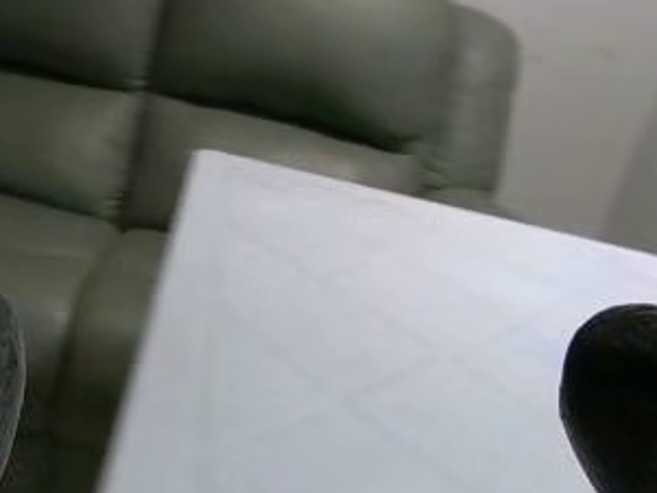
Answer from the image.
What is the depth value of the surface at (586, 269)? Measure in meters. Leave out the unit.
0.799
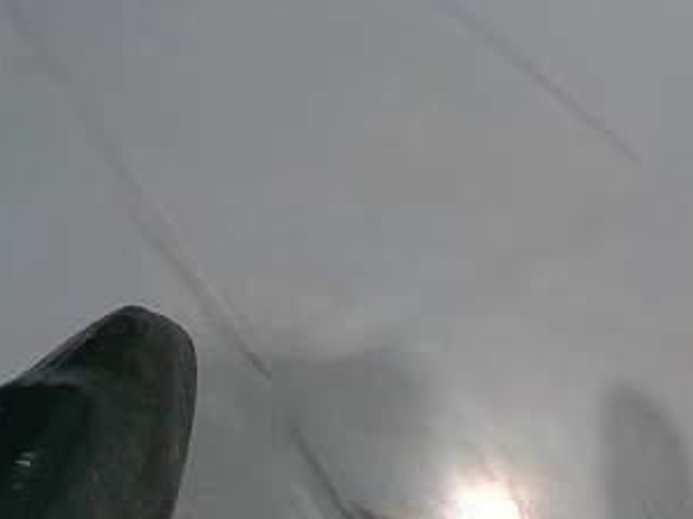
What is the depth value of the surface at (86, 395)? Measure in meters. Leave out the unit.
0.078
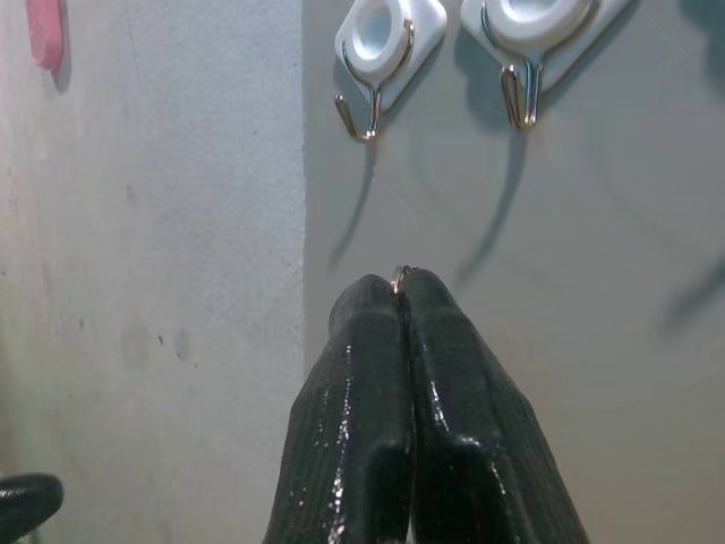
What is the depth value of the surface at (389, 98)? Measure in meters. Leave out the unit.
0.170
